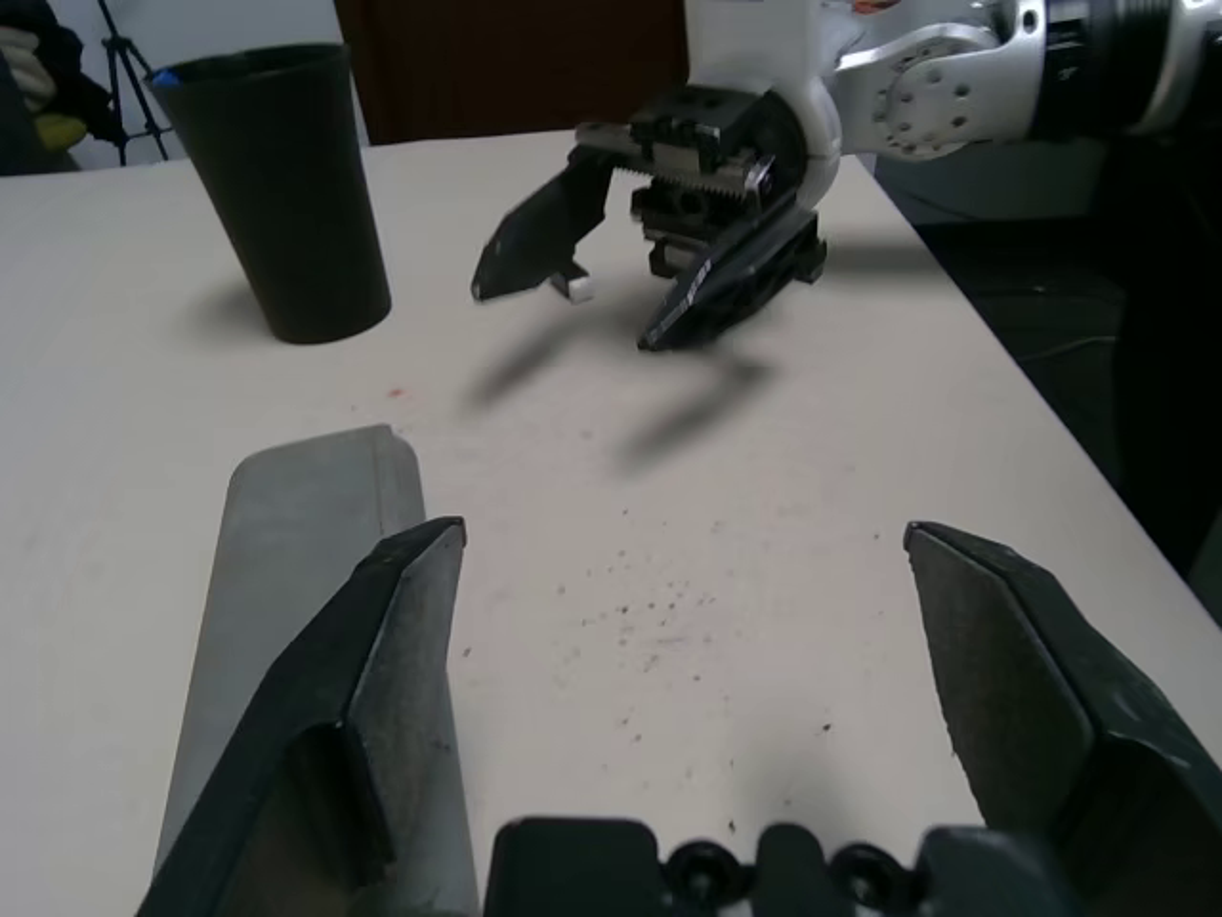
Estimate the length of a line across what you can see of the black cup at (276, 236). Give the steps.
Real span: about 13.2 cm
Opposite edges: (245, 51), (295, 343)
Span in the image = sqrt((295 - 245)^2 + (343 - 51)^2) = 296 px
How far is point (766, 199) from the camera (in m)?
0.262
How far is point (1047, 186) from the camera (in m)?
2.124
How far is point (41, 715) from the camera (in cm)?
19.3
